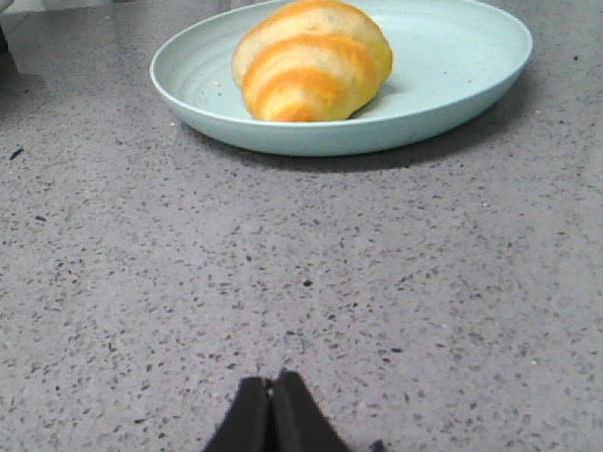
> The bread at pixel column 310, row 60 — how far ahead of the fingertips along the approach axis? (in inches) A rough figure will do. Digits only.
7
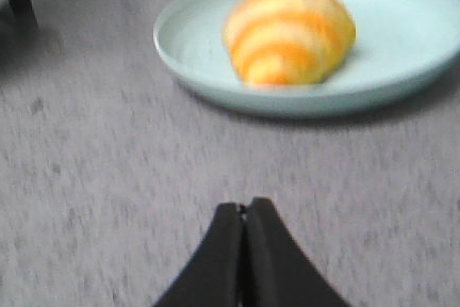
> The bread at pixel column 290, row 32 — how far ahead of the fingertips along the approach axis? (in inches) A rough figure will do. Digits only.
7
